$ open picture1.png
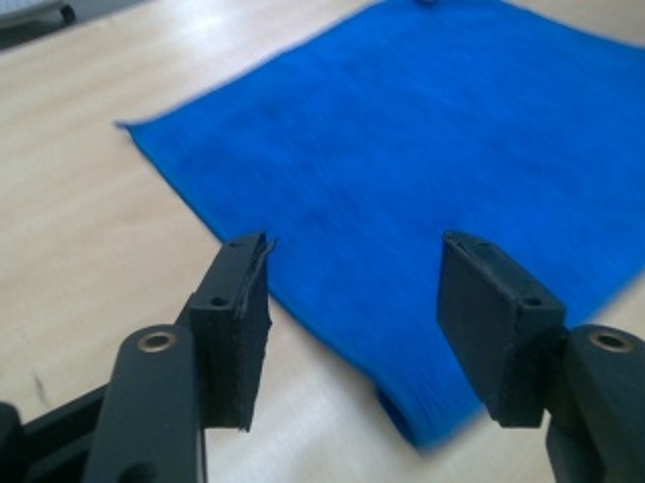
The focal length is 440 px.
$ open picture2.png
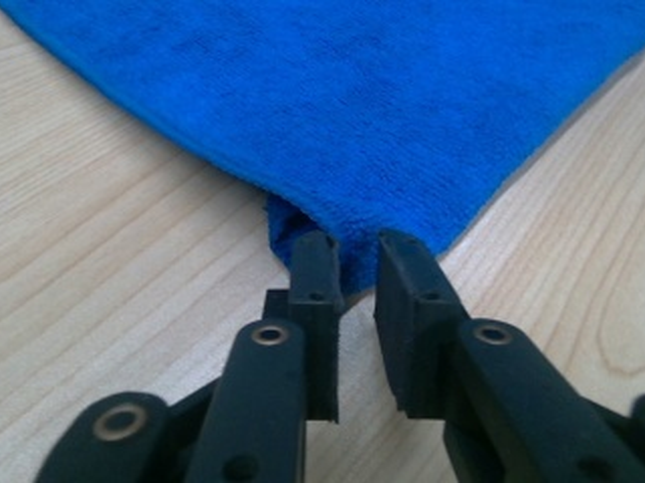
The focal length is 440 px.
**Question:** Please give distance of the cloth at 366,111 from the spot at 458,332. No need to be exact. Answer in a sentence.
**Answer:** My estimate is 0.09 metres.

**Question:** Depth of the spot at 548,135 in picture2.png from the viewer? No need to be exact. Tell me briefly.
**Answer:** About 0.14 metres from the camera.

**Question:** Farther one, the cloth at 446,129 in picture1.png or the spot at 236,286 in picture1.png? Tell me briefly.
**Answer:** The cloth at 446,129 in picture1.png.

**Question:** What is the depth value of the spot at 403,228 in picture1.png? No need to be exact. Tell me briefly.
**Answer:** 0.21 metres from the camera.

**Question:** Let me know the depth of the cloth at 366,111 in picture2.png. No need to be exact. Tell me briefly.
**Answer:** About 0.14 metres.

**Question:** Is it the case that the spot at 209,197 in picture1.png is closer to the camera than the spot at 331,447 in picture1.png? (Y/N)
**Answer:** N.

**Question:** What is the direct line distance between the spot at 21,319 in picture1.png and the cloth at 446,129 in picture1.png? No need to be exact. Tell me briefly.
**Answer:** roughly 0.24 metres

